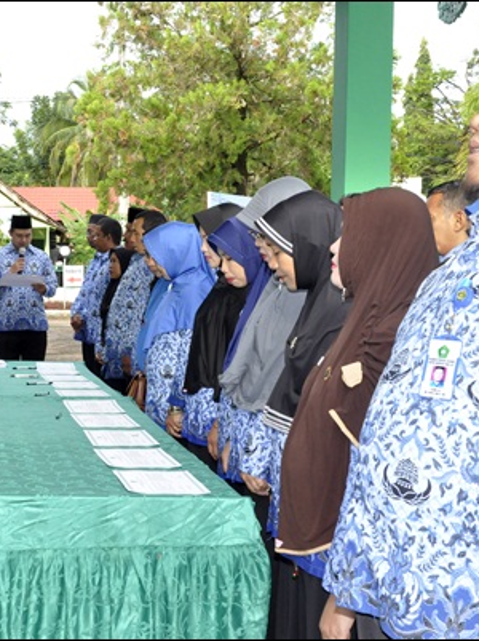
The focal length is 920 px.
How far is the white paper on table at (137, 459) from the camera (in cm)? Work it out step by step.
Edge pixels: (99, 458), (174, 458)
Real span ≈ 23.6 cm
Apparent span = 174 - 99 = 75 px
Depth = focal length × real span / apparent span = 920 × 23.6 / 75 = 289.5 cm
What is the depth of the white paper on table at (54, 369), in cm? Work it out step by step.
Edge pixels: (36, 369), (77, 369)
Real span ≈ 26.2 cm
Apparent span = 77 - 36 = 41 px
Depth = focal length × real span / apparent span = 920 × 26.2 / 41 = 587.9 cm
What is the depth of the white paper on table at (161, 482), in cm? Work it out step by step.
Edge pixels: (113, 472), (209, 492)
Real span ≈ 27.3 cm
Apparent span = √((209 - 113)² + (492 - 472)²) = 98 px
Depth = focal length × real span / apparent span = 920 × 27.3 / 98 = 256.3 cm
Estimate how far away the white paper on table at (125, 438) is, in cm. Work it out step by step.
Edge pixels: (87, 439), (155, 439)
Real span ≈ 23.9 cm
Apparent span = 155 - 87 = 68 px
Depth = focal length × real span / apparent span = 920 × 23.9 / 68 = 323.4 cm
